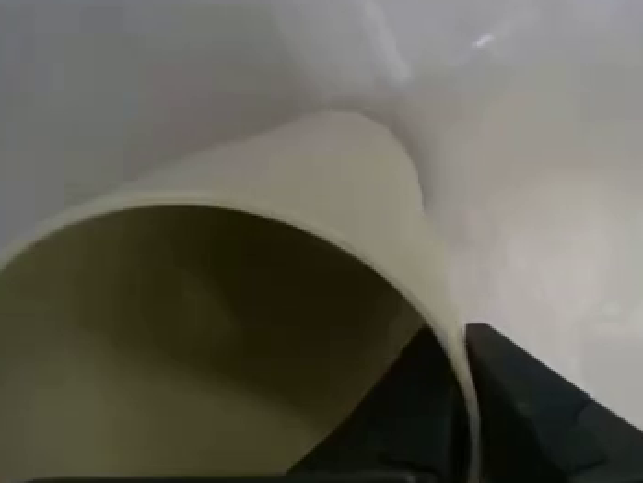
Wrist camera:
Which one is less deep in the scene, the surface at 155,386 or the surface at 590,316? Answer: the surface at 155,386
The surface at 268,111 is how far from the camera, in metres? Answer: 0.236 metres
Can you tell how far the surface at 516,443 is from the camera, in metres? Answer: 0.073 metres
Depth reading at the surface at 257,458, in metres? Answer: 0.136 metres
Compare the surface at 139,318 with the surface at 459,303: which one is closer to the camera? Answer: the surface at 139,318
